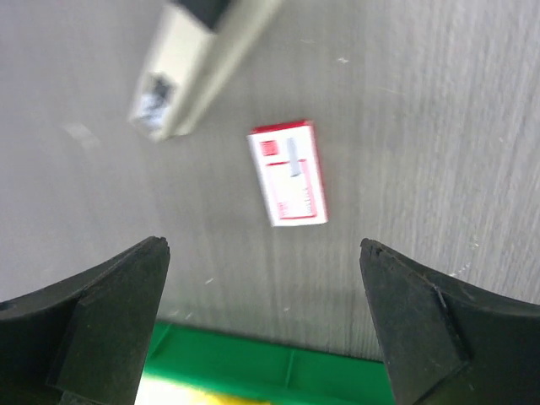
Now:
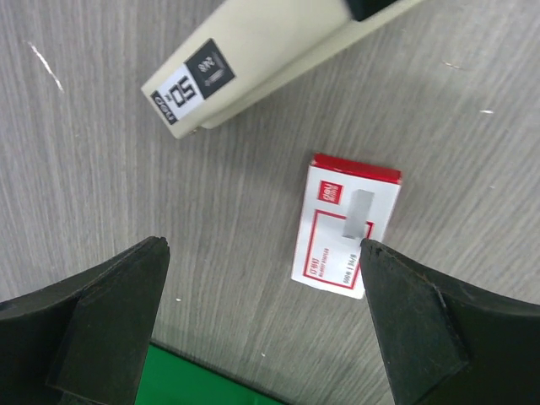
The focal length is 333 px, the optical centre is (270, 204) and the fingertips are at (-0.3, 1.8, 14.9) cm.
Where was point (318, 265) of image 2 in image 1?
[285, 206]
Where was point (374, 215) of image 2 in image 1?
[301, 153]
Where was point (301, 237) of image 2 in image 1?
[265, 188]
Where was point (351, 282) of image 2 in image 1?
[313, 210]
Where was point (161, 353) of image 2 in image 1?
[211, 335]
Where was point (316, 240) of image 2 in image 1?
[276, 187]
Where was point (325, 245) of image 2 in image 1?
[283, 188]
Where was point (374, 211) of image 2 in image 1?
[300, 150]
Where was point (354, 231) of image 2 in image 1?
[296, 170]
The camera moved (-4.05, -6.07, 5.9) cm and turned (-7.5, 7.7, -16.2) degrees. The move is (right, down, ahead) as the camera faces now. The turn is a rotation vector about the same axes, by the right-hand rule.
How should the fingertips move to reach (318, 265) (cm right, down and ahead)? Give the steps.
In image 1: (285, 206)
Lens distortion: small
Corrected for the turn = (285, 206) rotated by (7.5, -7.7, 16.2) degrees = (246, 160)
Parallax in y = 160 - 265 = -105 px
Pixels from centre = 160 - 204 = -44 px
Depth = (focal length × move down - pixels from centre × move ahead) / parallax = (333 × (-6.07) - (-44) × 5.9) / (-105) = (-2021.31 - (-259.6)) / (-105) = -1761.71 / (-105) = 16.8 cm
Right of the camera = (x - centre x) × depth / focal length = (318 - 270) × 16.8 / 333 = 2.4 cm
Down from the camera = (y - centre y) × depth / focal length = (265 - 204) × 16.8 / 333 = 3.1 cm
Offset = (right, down, depth) - fingertips = (2.4, 3.1, 16.8) - (-0.3, 1.8, 14.9) = (2.7, 1.3, 1.9) cm
Is that point where the fingertips would close? no
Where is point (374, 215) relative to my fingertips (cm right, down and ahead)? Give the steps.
In image 1: (301, 153)
Lens distortion: small
Corrected for the turn = (301, 153) rotated by (7.5, -7.7, 16.2) degrees = (276, 113)
Parallax in y = 113 - 215 = -102 px
Pixels from centre = 113 - 204 = -91 px
Depth = (focal length × move down - pixels from centre × move ahead) / parallax = (333 × (-6.07) - (-91) × 5.9) / (-102) = (-2021.31 - (-536.9)) / (-102) = -1484.41 / (-102) = 14.6 cm
Right of the camera = (x - centre x) × depth / focal length = (374 - 270) × 14.6 / 333 = 4.6 cm
Down from the camera = (y - centre y) × depth / focal length = (215 - 204) × 14.6 / 333 = 0.5 cm
Offset = (right, down, depth) - fingertips = (4.6, 0.5, 14.6) - (-0.3, 1.8, 14.9) = (4.9, -1.3, -0.3) cm
Is that point where the fingertips would close? maybe
